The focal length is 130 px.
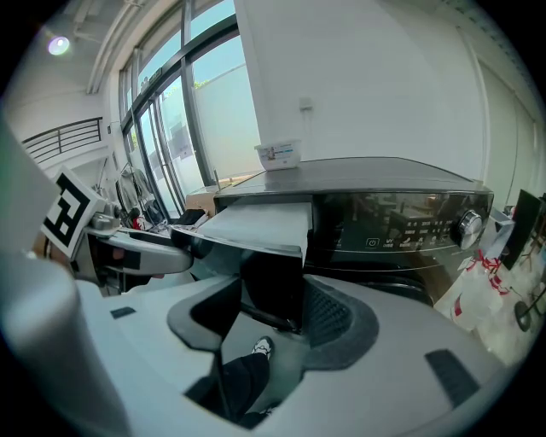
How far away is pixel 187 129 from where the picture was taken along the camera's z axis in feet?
4.314

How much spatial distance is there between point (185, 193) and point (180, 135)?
89.3 centimetres

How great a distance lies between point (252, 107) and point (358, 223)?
53.98 inches

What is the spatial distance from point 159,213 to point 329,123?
308.5cm

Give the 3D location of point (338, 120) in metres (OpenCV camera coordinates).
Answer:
(0.437, -0.623, 0.697)

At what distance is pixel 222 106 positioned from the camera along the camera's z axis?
1083 millimetres

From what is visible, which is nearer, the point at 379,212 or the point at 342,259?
the point at 379,212

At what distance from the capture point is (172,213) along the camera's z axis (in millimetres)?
2167

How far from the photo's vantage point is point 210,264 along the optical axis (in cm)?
11.5

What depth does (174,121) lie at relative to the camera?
4.294 feet

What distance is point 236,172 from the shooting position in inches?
54.48

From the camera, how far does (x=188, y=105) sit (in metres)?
1.114

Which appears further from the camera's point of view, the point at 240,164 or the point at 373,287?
the point at 240,164

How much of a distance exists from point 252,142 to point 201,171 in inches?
31.34

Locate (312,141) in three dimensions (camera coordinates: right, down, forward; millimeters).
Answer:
(278, -509, 813)

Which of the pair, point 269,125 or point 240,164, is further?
point 240,164

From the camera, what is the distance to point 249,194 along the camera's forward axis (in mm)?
190

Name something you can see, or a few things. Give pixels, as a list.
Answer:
- clear tub [281, 154]
